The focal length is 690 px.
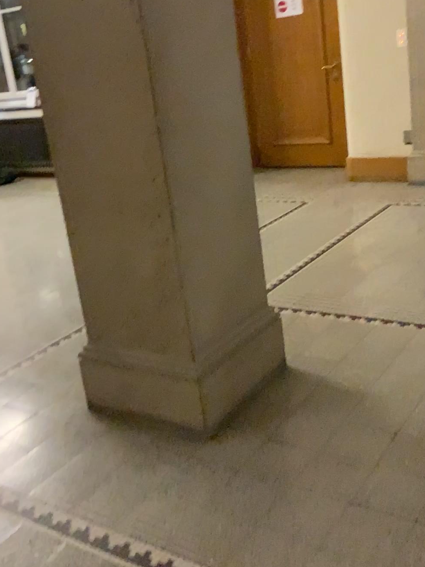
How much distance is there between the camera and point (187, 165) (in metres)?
2.34

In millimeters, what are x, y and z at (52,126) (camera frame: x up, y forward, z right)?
(587, 2550, -602)

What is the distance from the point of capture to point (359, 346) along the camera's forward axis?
9.95 ft

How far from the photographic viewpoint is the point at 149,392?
267cm

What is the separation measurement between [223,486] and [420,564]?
664mm

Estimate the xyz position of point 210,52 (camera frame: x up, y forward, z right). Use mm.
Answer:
(818, 2376, -7)

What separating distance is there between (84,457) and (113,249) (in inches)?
29.5

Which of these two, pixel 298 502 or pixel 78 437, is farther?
pixel 78 437

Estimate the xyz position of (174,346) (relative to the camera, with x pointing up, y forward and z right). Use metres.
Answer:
(-0.23, 2.51, -0.13)

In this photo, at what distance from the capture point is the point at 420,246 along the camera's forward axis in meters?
4.13

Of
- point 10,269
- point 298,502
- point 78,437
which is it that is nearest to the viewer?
point 298,502

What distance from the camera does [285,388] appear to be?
2779mm

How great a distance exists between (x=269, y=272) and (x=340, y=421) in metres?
1.70

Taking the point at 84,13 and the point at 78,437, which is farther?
the point at 78,437

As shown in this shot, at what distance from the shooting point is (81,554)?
80.9 inches

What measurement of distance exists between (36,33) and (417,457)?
1.94 metres

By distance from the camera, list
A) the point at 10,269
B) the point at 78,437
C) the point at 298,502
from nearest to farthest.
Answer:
the point at 298,502, the point at 78,437, the point at 10,269

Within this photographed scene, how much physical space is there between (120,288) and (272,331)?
2.18 ft

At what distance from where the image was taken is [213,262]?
2.54m

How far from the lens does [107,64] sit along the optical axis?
7.42 feet

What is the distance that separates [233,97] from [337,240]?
2.11 metres

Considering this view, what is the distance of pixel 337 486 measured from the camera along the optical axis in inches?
85.3
